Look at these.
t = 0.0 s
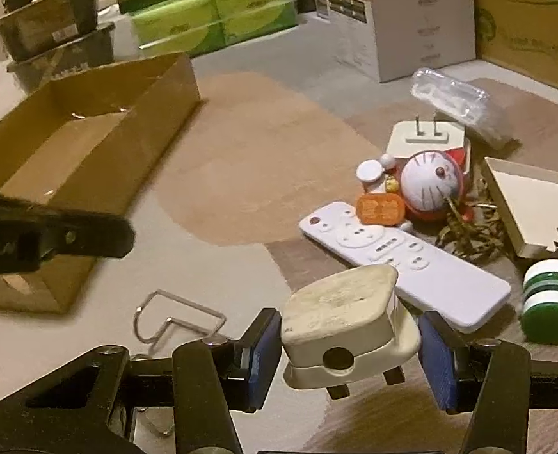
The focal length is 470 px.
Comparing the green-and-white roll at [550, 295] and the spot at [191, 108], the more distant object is the spot at [191, 108].
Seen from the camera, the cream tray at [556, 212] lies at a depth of 26 centimeters.
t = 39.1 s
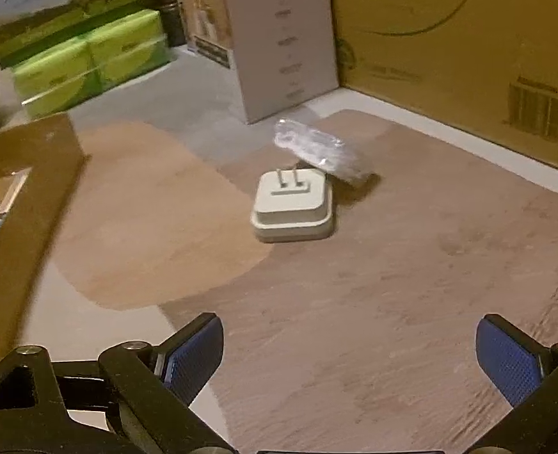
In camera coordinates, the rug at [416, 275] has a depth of 32 centimeters.
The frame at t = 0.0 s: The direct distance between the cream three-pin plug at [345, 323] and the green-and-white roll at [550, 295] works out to 13 centimeters.
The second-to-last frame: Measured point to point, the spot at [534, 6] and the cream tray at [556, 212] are 26 centimeters apart.
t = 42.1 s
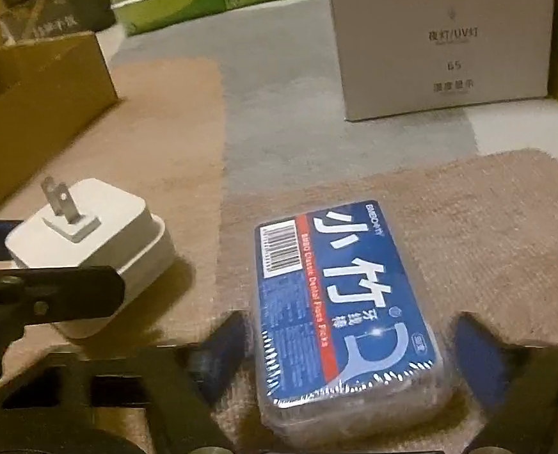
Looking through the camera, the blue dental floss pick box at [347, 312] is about 13 centimeters away.
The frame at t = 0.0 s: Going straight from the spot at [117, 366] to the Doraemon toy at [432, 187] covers 23 centimeters.
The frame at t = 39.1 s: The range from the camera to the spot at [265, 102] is 53 centimeters.
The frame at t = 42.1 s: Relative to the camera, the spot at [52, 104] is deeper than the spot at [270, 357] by 20 centimeters.
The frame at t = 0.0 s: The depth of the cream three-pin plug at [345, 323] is 12 centimeters.
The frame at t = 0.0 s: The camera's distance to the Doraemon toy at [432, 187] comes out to 27 centimeters.
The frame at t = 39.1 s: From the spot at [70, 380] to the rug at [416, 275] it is 27 centimeters.
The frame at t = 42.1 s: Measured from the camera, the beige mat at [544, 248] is 17 centimeters away.
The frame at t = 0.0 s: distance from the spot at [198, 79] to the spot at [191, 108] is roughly 11 centimeters
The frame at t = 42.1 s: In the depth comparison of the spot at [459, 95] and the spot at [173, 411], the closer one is the spot at [173, 411].
